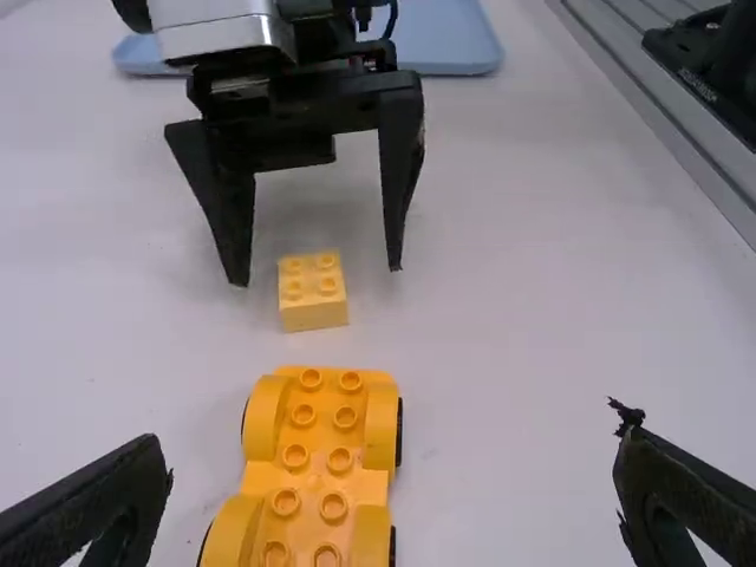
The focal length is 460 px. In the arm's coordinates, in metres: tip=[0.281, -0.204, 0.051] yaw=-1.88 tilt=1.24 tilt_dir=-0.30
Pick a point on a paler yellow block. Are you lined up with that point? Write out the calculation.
Paler yellow block: pixel (311, 280)
Spot straight below the gripper: (400, 545)
Gap right in the picture ≈ -0.042 m
Gap up in the picture ≈ 0.121 m
Picture right, in the arm's axes = (cos(yaw), sin(yaw)) = (cos(-1.88), sin(-1.88)) = (-0.304, -0.953)
Picture up, in the arm's axes = (-sin(yaw), cos(yaw)) = (0.953, -0.304)
Move = gap right × picture right + gap up × picture up = -0.042 × (-0.304, -0.953) + 0.121 × (0.953, -0.304) = (0.128, 0.003) m
Target = tip + move = (0.281, -0.204) + (0.128, 0.003) = (0.409, -0.201) m
Length of the move = √(0.128² + 0.003²) = 0.128 m
Lined up (within 0.02 m)? 0.128 ≥ 0.02, so no
